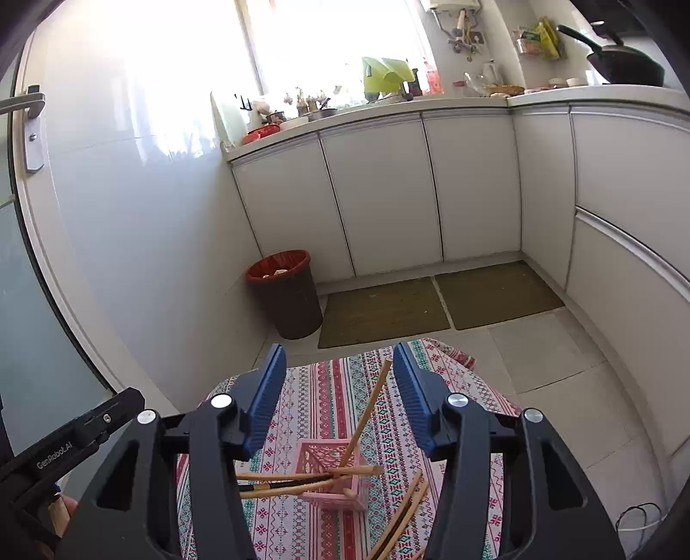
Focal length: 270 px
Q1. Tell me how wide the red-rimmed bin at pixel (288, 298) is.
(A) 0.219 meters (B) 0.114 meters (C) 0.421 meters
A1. A

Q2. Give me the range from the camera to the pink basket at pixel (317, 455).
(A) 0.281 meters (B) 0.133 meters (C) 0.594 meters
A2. A

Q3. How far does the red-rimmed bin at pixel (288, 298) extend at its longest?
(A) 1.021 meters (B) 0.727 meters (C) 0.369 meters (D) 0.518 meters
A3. C

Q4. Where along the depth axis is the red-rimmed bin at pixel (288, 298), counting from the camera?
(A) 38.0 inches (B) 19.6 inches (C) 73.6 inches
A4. A

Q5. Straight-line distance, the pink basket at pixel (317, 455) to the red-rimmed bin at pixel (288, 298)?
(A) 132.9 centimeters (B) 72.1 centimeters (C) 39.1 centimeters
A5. B

